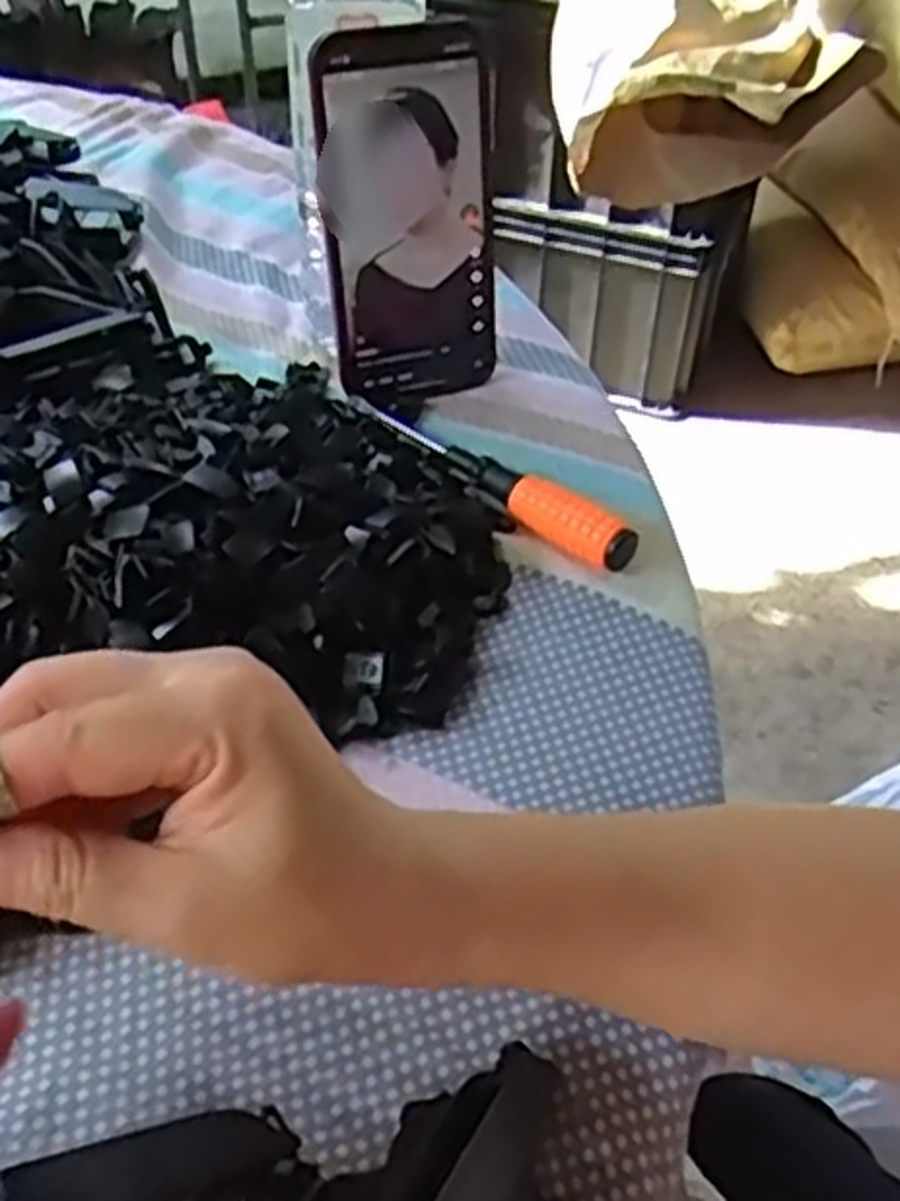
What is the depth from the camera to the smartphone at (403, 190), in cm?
51.2
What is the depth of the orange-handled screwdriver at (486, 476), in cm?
49.2
